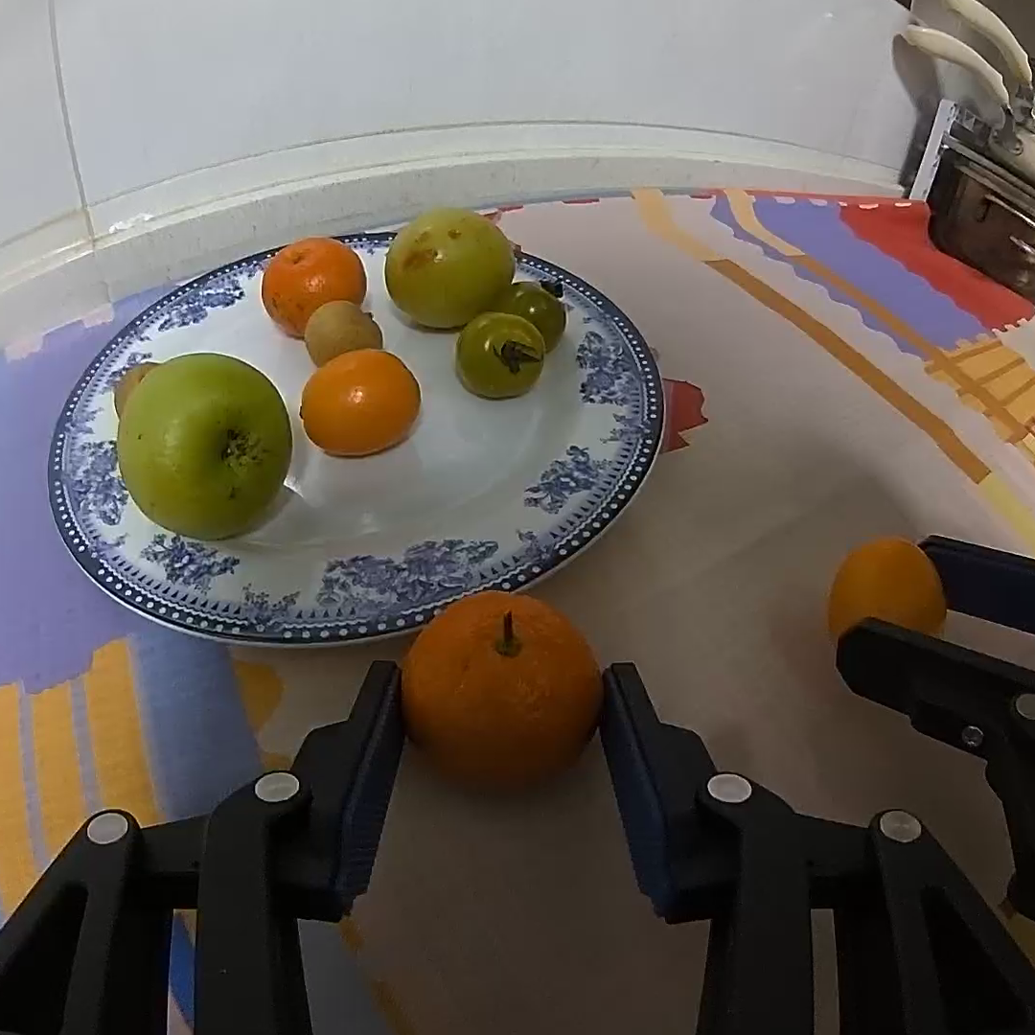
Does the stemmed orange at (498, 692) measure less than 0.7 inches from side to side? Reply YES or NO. NO
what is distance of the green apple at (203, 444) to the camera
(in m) approximately 0.128 metres
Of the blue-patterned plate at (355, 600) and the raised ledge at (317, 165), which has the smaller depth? the blue-patterned plate
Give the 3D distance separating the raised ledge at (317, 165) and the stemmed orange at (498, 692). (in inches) approximately 10.7 inches
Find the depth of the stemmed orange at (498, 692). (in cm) approximately 9.6 centimetres
